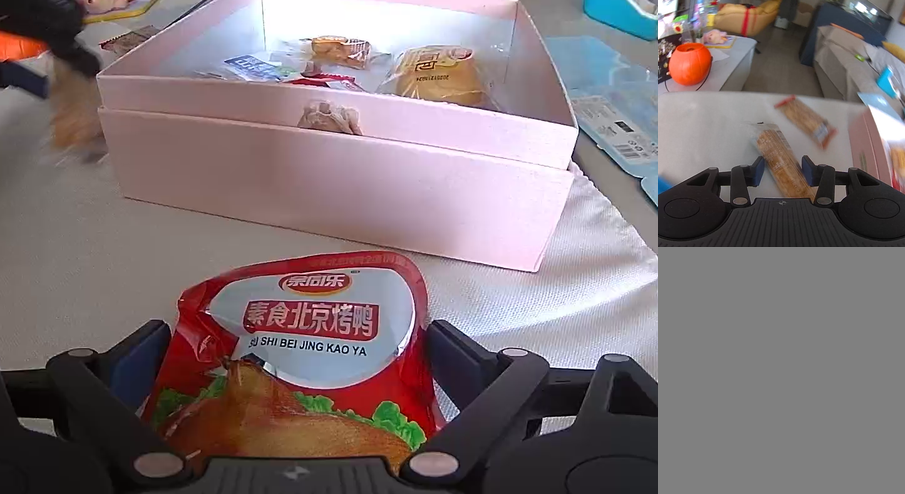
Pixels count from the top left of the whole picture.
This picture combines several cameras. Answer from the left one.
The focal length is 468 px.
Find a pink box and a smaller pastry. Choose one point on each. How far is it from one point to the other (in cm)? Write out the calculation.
Pink box: pixel (340, 177), depth ≈ 17.7 cm
Smaller pastry: pixel (340, 50), depth ≈ 32.0 cm
Difference across the image ≈ 10.6 cm
Depth difference = 32.0 - 17.7 = 14.3 cm
Distance = √(difference across the image² + depth difference²) = √(10.6² + 14.3²) = 17.8 cm
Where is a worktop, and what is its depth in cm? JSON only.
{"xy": [40, 259], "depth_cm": 19.3}
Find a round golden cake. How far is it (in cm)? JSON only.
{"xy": [434, 77], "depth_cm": 24.9}
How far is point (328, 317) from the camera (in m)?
0.122
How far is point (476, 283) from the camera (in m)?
0.173
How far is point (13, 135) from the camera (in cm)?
28.8
